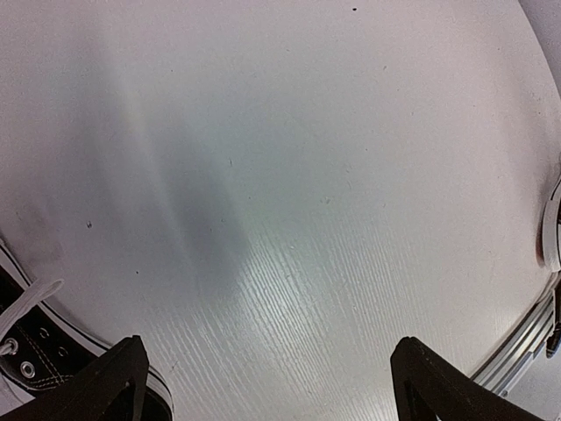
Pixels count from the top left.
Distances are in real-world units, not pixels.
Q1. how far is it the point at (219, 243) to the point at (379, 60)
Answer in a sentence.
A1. It comes to 22 cm.

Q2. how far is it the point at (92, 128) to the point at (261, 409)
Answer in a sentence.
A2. It comes to 25 cm.

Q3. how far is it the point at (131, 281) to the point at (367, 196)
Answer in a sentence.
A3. It comes to 19 cm.

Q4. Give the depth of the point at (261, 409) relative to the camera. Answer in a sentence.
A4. Its depth is about 21 cm.

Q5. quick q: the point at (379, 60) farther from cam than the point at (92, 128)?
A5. yes

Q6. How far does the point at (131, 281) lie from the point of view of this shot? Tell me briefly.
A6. About 19 cm.

